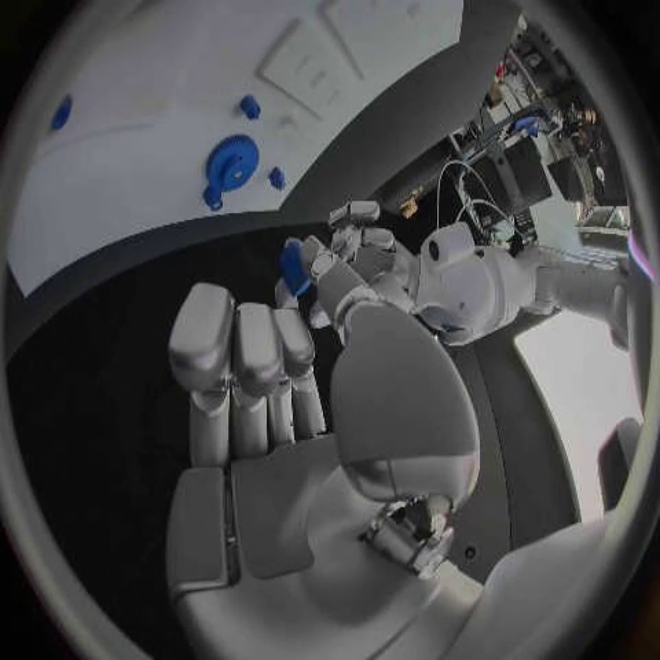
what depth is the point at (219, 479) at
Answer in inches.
I'd say 2.5 in.

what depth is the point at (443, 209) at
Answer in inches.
I'd say 72.6 in.

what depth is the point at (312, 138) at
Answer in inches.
I'd say 7.8 in.

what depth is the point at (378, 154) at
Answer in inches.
I'd say 13.6 in.

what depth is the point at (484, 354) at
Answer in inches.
I'd say 66.7 in.

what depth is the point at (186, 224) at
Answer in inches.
I'd say 7.4 in.

